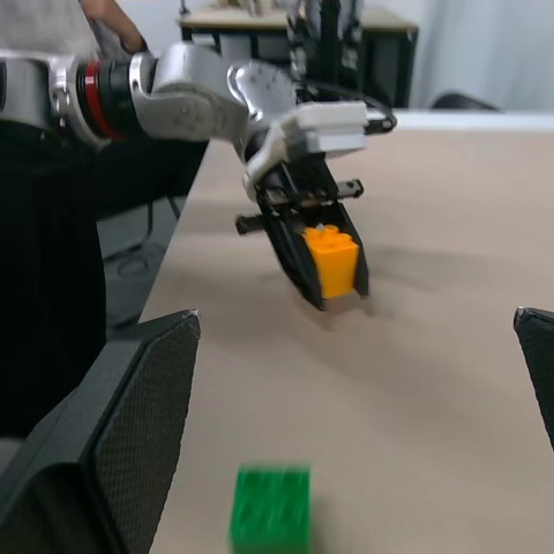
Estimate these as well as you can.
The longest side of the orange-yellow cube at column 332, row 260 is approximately 1.9 inches.
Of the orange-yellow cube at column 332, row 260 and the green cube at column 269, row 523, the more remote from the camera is the orange-yellow cube.
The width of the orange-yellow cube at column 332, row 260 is 1.1 inches.
